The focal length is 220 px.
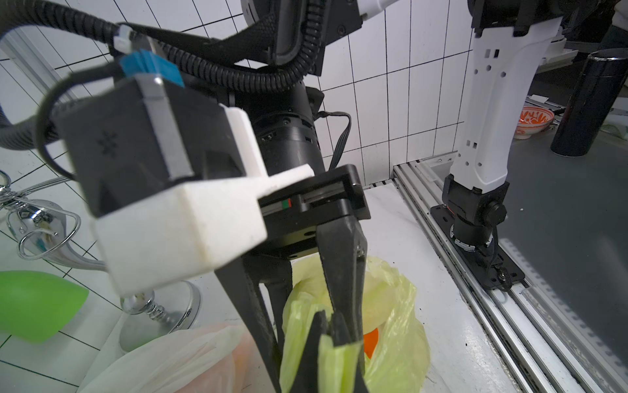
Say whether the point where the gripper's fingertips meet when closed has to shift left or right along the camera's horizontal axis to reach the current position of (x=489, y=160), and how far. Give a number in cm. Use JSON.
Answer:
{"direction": "right", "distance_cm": 22.4}

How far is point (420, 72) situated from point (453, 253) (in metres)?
0.40

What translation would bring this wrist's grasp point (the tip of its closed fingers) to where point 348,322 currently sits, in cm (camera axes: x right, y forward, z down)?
(1.0, 0.4, 0.2)

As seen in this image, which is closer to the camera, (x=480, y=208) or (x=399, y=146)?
(x=480, y=208)

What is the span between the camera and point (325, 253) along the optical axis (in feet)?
0.36

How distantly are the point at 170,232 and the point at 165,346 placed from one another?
367mm

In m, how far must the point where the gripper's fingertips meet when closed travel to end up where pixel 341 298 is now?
0.01

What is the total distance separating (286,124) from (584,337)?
1.530 ft

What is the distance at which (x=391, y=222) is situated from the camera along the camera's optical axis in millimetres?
514

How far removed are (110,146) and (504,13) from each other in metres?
0.33

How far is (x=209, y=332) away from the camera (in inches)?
11.98

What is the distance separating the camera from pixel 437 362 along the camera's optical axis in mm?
312

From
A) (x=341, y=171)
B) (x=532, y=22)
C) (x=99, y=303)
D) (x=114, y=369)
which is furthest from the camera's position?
(x=99, y=303)

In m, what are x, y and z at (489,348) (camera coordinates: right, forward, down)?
(0.232, 0.312, 0.200)

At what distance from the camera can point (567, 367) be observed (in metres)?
0.29

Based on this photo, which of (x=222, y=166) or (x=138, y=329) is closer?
(x=222, y=166)

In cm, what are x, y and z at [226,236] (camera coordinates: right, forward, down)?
(-2.5, 5.5, 0.9)

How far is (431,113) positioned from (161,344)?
27.95 inches

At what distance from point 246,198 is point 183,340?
0.35 m

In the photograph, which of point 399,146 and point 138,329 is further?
point 399,146

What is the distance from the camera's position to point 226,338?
0.30m

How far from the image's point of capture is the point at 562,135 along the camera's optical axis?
53.2cm

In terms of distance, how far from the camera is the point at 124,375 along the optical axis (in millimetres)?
280

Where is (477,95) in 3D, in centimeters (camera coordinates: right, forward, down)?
(19.2, 27.9, -12.2)

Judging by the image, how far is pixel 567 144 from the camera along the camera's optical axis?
530 millimetres

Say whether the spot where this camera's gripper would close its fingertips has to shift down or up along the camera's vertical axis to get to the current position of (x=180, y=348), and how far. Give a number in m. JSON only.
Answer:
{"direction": "down", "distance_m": 0.142}

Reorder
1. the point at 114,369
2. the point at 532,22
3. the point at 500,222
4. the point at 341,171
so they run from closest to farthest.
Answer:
the point at 341,171 → the point at 532,22 → the point at 114,369 → the point at 500,222
